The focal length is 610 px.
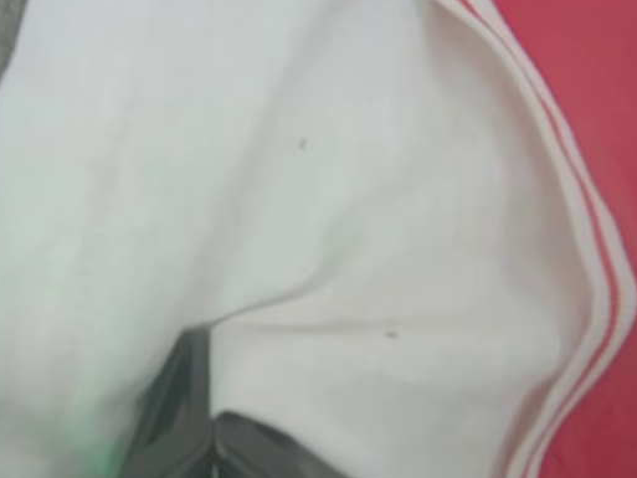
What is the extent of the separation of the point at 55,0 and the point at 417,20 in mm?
71

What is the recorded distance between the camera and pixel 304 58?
10.8cm

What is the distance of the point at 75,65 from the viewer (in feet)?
0.277

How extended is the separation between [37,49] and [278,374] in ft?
0.196

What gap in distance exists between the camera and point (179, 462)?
0.225 ft

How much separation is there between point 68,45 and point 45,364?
0.149ft

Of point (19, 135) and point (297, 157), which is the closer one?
point (19, 135)

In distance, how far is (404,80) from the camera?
122mm

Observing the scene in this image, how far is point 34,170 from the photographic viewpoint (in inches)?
3.11

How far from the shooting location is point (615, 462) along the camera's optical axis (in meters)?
0.145

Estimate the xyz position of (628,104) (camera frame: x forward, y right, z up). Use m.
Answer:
(0.167, 0.077, 0.034)

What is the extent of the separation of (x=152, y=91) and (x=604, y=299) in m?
0.099

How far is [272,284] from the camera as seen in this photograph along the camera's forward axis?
97 millimetres

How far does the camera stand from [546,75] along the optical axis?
5.76 inches

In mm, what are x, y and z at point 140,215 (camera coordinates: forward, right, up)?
(85, -25, 3)

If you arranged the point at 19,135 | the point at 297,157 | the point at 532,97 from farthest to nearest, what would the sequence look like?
the point at 532,97, the point at 297,157, the point at 19,135

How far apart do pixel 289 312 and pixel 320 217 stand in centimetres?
1.7

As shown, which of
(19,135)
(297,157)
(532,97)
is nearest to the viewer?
(19,135)

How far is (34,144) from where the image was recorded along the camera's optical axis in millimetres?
80

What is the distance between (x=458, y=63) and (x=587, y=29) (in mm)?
52

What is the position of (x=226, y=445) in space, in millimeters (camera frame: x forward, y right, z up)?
(73, -11, -25)
